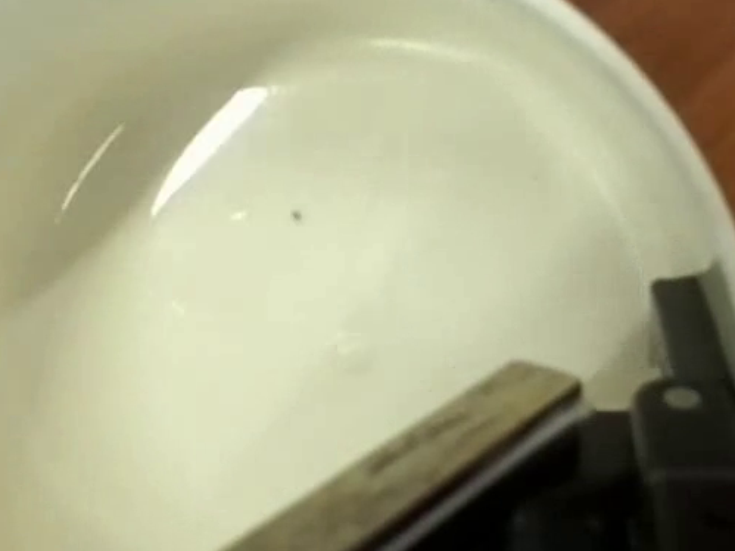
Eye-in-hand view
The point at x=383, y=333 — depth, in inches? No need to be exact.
Its depth is about 8 inches.
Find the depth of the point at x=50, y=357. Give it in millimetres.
I'd say 198 millimetres.
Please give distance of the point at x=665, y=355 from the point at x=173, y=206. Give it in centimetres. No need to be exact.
10 centimetres
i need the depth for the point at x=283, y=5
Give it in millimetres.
The depth is 173 millimetres.
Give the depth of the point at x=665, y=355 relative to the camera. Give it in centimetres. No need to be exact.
I'd estimate 14 centimetres.
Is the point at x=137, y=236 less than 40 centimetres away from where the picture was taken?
yes
